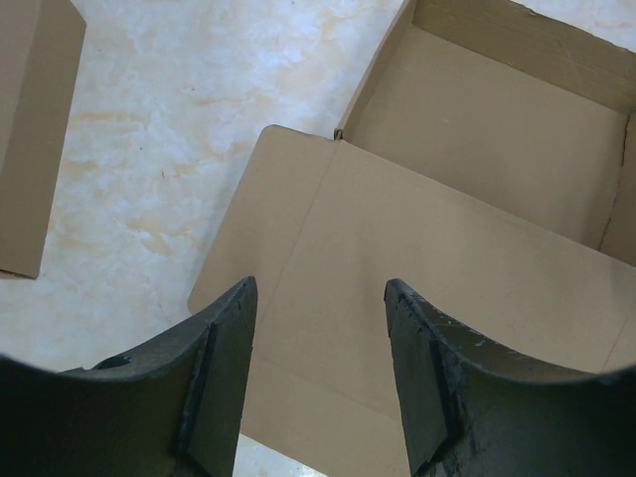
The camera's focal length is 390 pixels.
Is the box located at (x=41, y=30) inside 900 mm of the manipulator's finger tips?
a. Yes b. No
a
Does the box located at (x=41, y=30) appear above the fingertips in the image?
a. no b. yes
b
